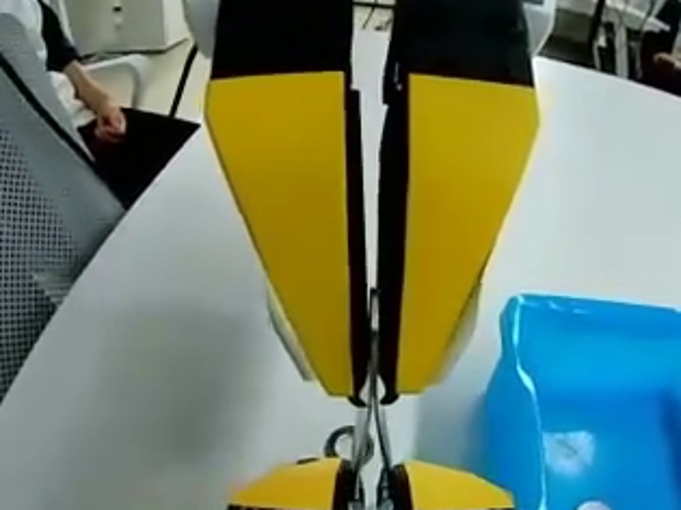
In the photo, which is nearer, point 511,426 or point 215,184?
point 511,426

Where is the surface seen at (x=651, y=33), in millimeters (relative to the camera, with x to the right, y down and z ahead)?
(1465, -1080, 1627)

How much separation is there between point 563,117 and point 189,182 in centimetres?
36.8

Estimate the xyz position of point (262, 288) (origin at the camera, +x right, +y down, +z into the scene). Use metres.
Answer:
(-0.040, 0.017, 0.230)

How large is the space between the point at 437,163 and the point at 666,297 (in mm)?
254

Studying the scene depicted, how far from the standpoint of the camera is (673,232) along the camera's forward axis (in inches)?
11.06

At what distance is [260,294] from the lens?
0.741 ft

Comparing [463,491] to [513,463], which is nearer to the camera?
[463,491]

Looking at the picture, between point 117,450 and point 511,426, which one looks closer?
point 511,426

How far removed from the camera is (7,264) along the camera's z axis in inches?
8.06

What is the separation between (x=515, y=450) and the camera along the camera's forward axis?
0.129 meters

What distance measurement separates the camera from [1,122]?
0.198m

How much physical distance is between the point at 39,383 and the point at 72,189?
0.402 ft

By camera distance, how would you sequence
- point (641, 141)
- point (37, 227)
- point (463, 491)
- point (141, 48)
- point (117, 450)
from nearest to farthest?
point (463, 491) → point (117, 450) → point (37, 227) → point (641, 141) → point (141, 48)

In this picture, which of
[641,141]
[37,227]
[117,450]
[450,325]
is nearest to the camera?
[450,325]

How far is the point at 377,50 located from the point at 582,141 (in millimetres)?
290

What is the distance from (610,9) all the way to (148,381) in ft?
7.118

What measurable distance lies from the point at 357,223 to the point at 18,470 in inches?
7.37

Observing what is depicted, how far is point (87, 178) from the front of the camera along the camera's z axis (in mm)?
253

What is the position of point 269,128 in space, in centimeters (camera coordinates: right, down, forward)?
(-1.0, -1.8, 6.2)

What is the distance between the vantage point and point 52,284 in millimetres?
232

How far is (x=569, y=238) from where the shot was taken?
26.9 cm

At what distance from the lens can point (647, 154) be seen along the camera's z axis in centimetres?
38.0
